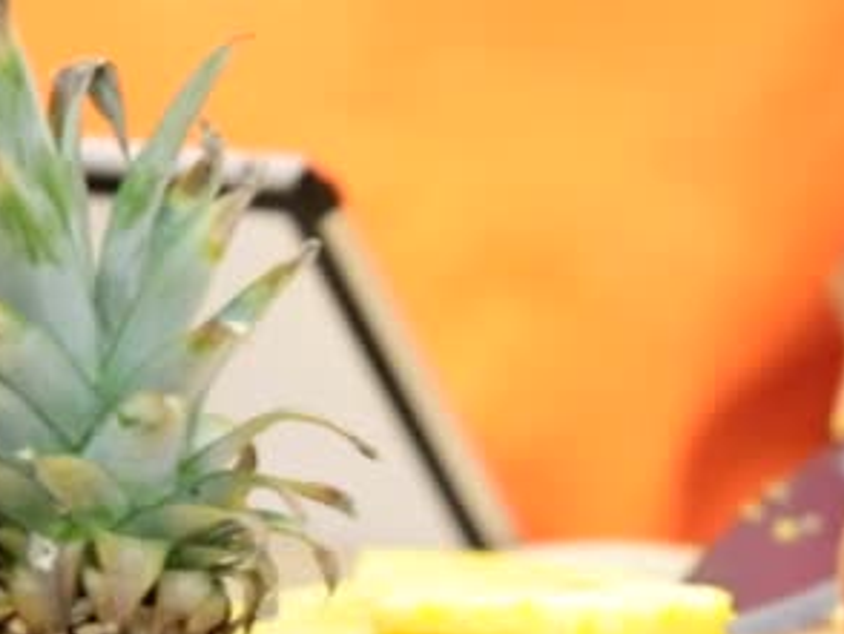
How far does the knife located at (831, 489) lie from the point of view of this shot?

I'd estimate 1.3 metres.

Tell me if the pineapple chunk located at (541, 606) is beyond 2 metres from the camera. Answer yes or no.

No

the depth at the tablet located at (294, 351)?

That's 1.3 metres.

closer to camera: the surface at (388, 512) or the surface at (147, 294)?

the surface at (147, 294)

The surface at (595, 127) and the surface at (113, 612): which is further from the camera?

The surface at (595, 127), by depth.

